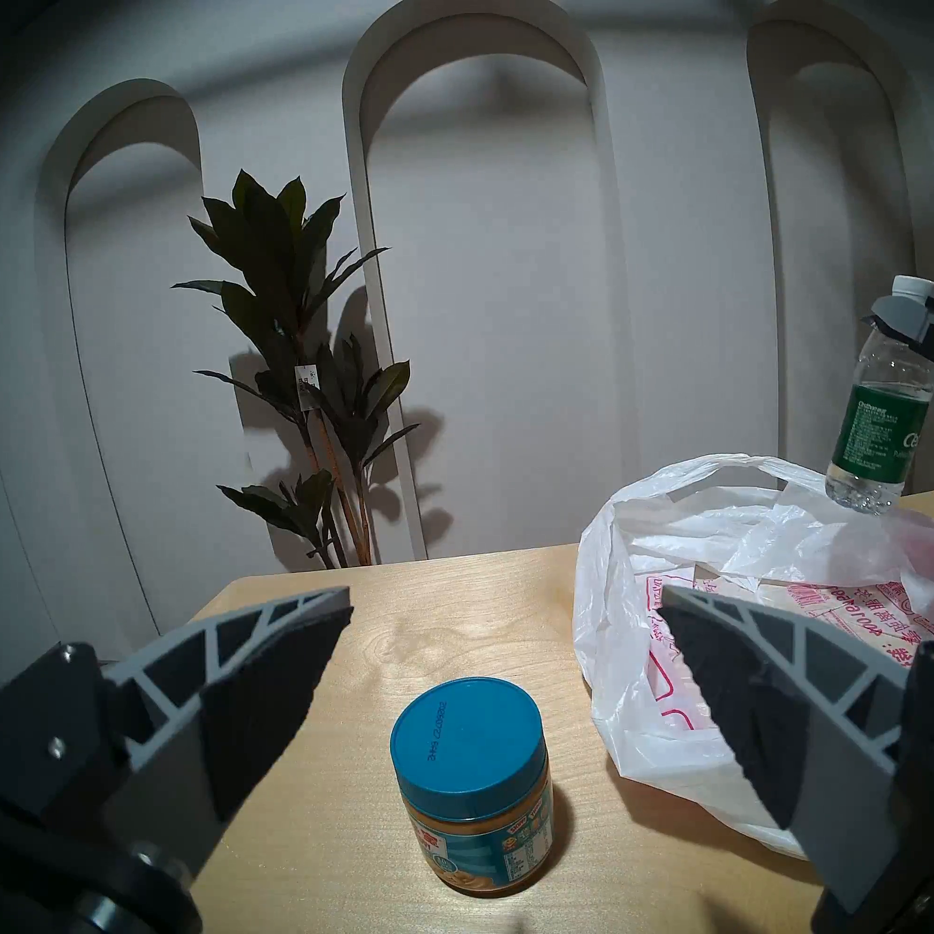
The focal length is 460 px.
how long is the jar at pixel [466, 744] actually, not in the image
4.2 inches
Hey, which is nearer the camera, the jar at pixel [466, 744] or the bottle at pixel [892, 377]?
the jar
